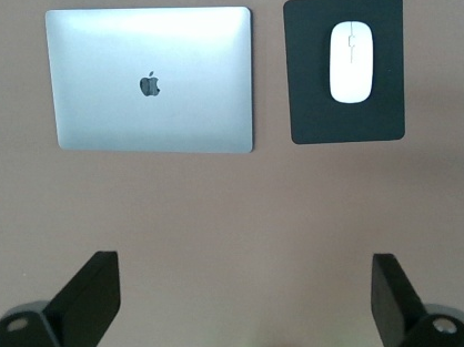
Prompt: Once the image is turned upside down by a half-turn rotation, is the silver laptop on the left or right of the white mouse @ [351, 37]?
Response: Right

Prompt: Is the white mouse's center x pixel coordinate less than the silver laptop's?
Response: No

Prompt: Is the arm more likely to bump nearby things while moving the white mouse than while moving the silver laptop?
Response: No

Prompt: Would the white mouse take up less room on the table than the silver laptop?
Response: Yes

